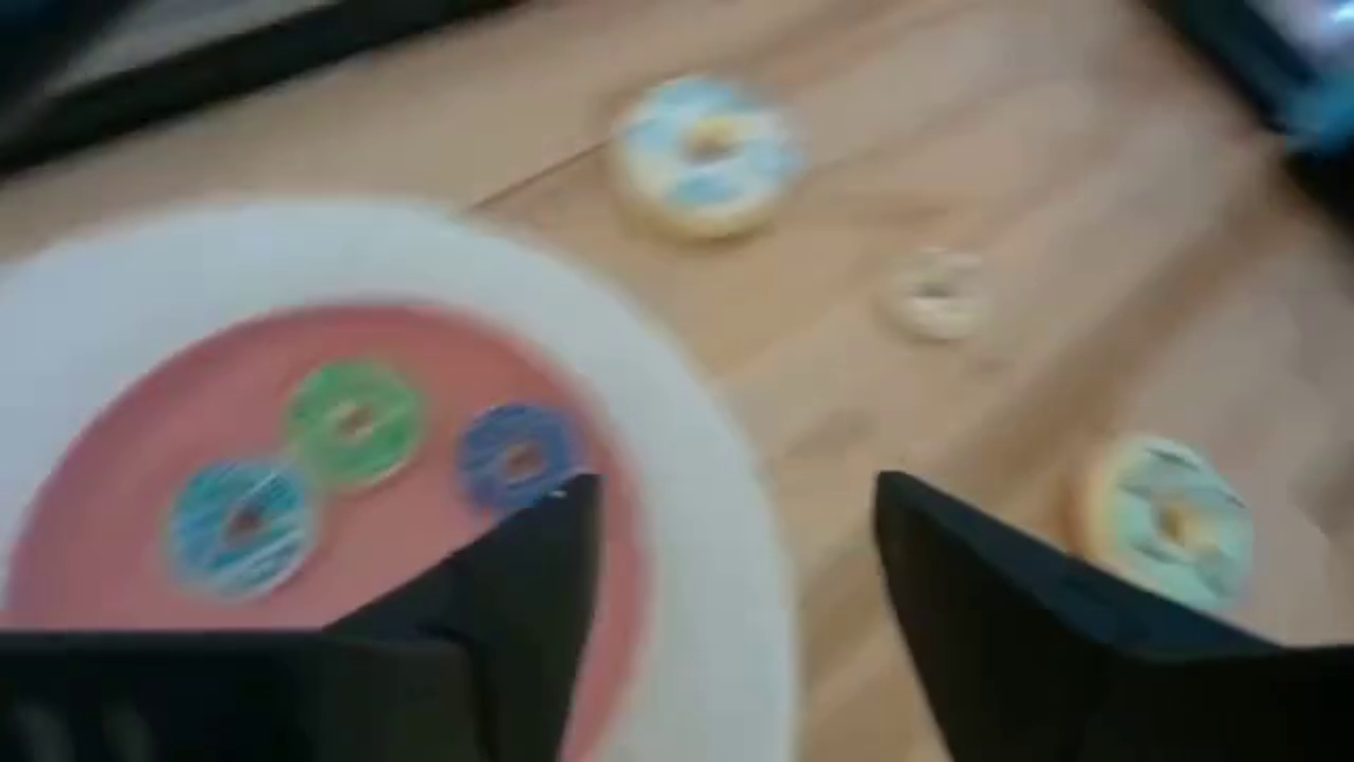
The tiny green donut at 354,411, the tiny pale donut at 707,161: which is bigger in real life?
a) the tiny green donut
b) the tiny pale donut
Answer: b)
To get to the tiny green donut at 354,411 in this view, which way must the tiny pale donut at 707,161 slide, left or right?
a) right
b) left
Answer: b)
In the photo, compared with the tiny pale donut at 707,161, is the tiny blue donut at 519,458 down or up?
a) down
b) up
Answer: a)
